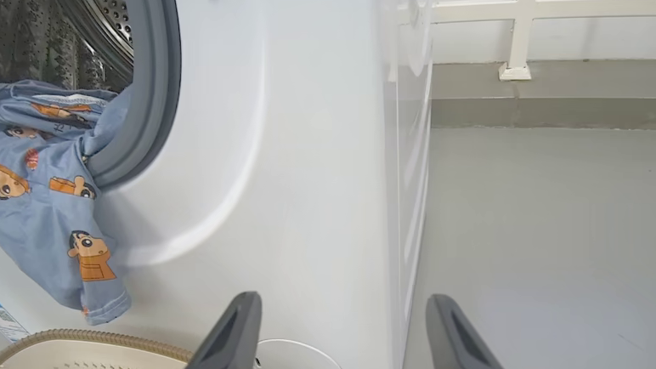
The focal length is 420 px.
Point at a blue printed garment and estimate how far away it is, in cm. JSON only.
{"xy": [42, 125], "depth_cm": 37.2}
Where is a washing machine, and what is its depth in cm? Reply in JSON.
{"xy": [257, 27], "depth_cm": 23.2}
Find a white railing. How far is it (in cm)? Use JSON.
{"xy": [524, 8], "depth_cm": 82.8}
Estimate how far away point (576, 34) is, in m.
0.935
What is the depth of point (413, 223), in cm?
47.8
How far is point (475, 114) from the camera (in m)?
0.902
